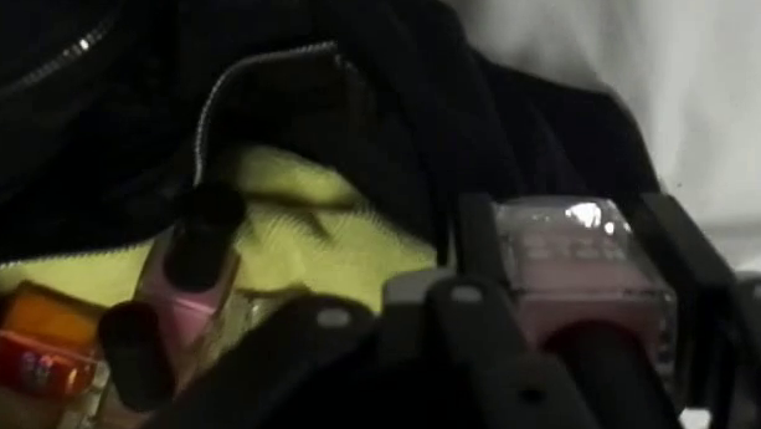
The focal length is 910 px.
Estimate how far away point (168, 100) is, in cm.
26.0
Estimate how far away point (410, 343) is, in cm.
12.3
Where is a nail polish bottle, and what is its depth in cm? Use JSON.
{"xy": [591, 291], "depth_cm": 14.1}
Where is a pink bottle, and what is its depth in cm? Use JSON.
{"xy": [188, 304], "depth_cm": 27.2}
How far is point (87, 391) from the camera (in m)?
0.304
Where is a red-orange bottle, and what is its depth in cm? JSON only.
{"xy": [40, 347], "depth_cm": 29.6}
